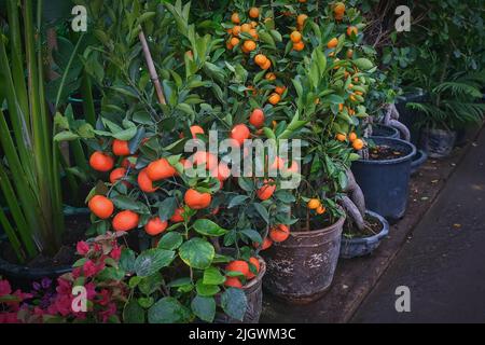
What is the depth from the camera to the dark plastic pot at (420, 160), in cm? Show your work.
Edge pixels: (423, 151), (411, 174)
True size across the view ≈ 19.8 cm
Size in the image = sqrt((423 - 411)^2 + (174 - 151)^2) = 26 px
Focal length ≈ 530 px
Distance = focal length * true size / size in the image = 530 * 19.8 / 26 = 403.6 cm
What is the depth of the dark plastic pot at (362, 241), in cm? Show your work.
Edge pixels: (381, 215), (340, 258)
True size across the view ≈ 31.4 cm
Size in the image = sqrt((381 - 340)^2 + (258 - 215)^2) = 59 px
Distance = focal length * true size / size in the image = 530 * 31.4 / 59 = 282.1 cm
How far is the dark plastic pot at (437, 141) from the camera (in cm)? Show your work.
Edge pixels: (422, 141), (455, 141)
True size across the view ≈ 27.9 cm
Size in the image = 455 - 422 = 33 px
Distance = focal length * true size / size in the image = 530 * 27.9 / 33 = 448.1 cm
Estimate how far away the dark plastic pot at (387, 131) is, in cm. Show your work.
Edge pixels: (372, 129), (400, 133)
True size across the view ≈ 20.6 cm
Size in the image = sqrt((400 - 372)^2 + (133 - 129)^2) = 28 px
Distance = focal length * true size / size in the image = 530 * 20.6 / 28 = 389.9 cm
